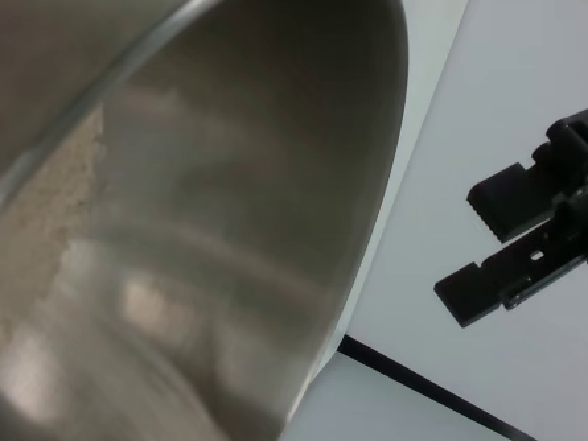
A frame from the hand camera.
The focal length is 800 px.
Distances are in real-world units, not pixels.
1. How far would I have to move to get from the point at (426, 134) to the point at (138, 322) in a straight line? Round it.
0.48 m
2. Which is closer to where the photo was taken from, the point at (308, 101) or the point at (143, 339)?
the point at (308, 101)
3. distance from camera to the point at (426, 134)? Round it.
0.72 m
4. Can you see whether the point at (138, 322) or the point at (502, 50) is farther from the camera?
the point at (502, 50)
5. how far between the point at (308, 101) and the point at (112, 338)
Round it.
0.11 m
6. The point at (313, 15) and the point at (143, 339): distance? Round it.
0.14 m
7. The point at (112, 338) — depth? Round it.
0.28 m
